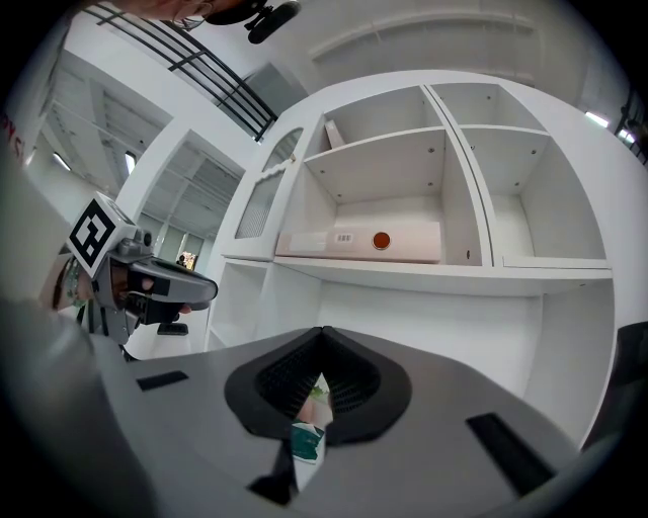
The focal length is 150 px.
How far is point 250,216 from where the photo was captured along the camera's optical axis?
457 millimetres

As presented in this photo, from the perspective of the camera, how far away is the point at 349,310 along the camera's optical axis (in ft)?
1.504

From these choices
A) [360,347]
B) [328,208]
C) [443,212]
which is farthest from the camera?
[328,208]

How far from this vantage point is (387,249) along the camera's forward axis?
21.5 centimetres

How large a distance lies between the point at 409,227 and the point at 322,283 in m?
0.377

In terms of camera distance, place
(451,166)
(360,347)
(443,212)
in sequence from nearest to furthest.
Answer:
(360,347), (451,166), (443,212)

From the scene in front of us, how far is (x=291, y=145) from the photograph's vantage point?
1.589 feet

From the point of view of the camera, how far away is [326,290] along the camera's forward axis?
51.6 centimetres

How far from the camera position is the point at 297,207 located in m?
0.395

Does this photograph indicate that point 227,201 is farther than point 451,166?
Yes

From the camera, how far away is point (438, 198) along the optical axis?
40.6cm

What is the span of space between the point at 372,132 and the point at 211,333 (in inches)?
37.99

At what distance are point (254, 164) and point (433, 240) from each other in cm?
171.2

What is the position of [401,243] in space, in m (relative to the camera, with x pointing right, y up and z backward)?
(0.108, 0.019, -0.205)

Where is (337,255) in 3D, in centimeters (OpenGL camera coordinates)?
(2.0, 0.2, -25.5)

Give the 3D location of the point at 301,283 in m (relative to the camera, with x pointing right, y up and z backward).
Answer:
(-0.069, -0.076, -0.425)

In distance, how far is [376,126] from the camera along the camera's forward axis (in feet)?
1.576

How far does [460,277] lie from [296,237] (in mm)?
290

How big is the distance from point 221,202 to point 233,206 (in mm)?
1709

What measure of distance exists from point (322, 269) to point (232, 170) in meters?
1.953

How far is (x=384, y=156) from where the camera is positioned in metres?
0.335

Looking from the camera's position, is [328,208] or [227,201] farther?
[227,201]
